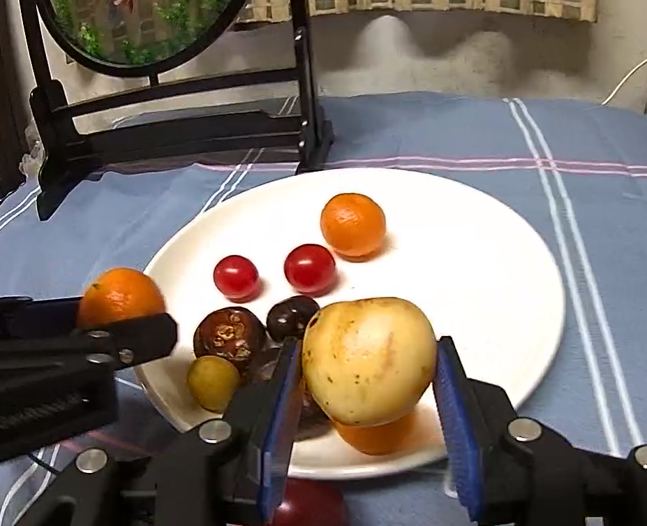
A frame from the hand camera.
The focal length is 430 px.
Q: Which is closer: the pale yellow fruit at pixel x=367, y=360, point x=139, y=30?
A: the pale yellow fruit at pixel x=367, y=360
Q: Depth of the dark red fruit at pixel x=301, y=517 from the viewer (inches)? Round it.
A: 5 inches
Q: Are the camera and point x=82, y=374 separated by more than 2.5 inches? Yes or no?
A: yes
Q: Measure how much further back point x=465, y=0 is relative to point x=51, y=251. I need it in inches. Round it.
A: 15 inches
Q: What is the depth value of point x=293, y=385 (inches)? Round it.
A: 4 inches
Q: depth of point x=393, y=501
I need it in inches. Round it.
A: 7 inches
Q: camera to point x=229, y=411 distance pls
I need it in inches. Round it.
A: 4 inches
